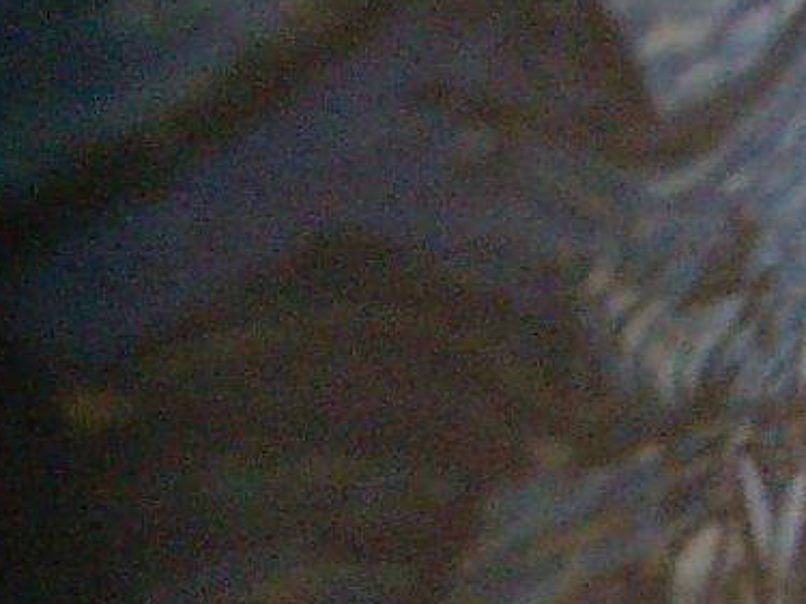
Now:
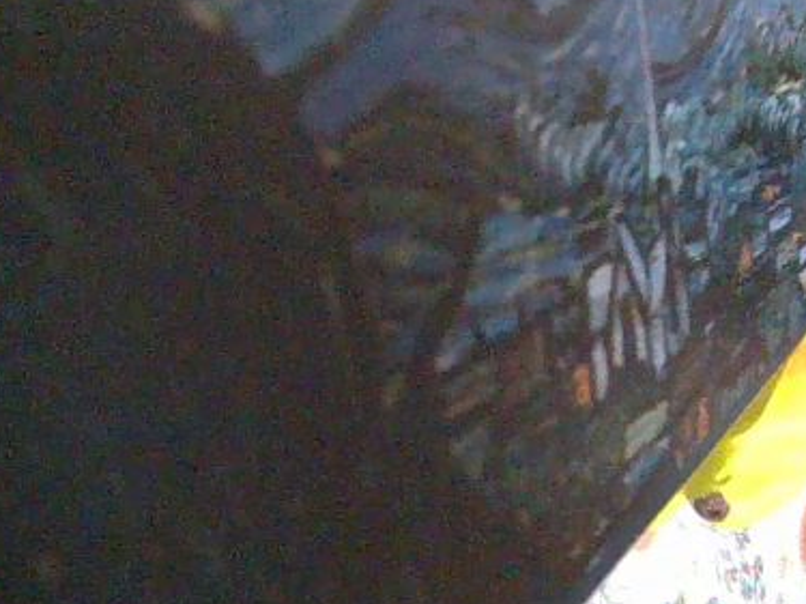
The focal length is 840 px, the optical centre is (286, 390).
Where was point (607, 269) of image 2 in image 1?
moved
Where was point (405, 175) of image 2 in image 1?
moved
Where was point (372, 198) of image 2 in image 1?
moved
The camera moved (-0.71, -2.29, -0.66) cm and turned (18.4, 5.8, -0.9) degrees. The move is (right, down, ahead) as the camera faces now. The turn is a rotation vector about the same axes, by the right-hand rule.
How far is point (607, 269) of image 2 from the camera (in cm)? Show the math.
Same point in image 1: it moved, so can't triangulate
Depth by eye ~ 6.1 cm
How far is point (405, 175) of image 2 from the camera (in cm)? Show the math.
Same point in image 1: it moved, so can't triangulate
Depth by eye ~ 4.9 cm
